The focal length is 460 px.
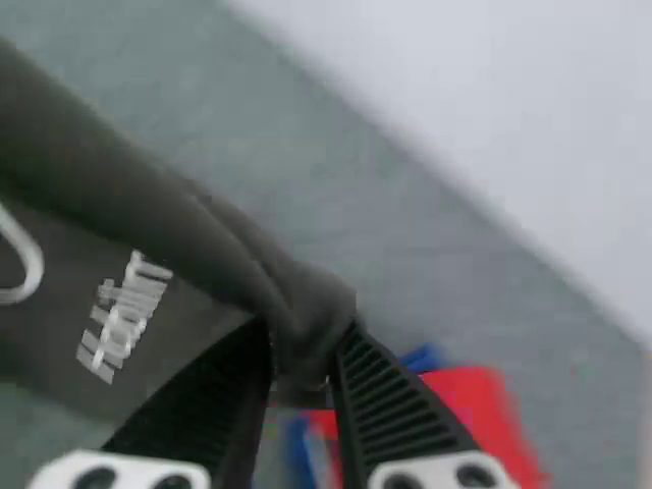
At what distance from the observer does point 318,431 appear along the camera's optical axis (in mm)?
329

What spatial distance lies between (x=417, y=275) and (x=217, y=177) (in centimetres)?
21.0

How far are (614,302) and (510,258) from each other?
155 mm

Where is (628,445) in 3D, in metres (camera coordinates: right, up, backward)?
(0.324, -0.217, -0.488)

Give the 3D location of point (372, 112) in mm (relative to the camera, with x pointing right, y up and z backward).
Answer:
(54, 140, -501)

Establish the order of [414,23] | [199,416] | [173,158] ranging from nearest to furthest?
[199,416]
[173,158]
[414,23]

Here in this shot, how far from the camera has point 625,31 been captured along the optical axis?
0.395m

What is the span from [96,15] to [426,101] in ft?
1.113

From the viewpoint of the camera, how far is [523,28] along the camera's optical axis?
43.4cm

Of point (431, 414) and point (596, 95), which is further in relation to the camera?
point (596, 95)

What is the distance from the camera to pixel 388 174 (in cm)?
48.0

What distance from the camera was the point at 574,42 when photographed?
16.53 inches

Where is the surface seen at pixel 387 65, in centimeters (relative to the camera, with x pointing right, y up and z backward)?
(7.2, 19.6, -51.7)

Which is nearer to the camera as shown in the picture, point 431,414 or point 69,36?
point 431,414

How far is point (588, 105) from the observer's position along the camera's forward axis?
1.480 ft

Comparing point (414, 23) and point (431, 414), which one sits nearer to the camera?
point (431, 414)

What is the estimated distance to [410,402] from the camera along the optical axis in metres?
0.094

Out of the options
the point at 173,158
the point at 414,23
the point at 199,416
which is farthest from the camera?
the point at 414,23

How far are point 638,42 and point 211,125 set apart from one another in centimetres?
37.8

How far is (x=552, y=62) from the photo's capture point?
443 millimetres

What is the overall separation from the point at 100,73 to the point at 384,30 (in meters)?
0.292

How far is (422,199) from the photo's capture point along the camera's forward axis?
487mm

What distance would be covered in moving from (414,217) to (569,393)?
0.796 ft
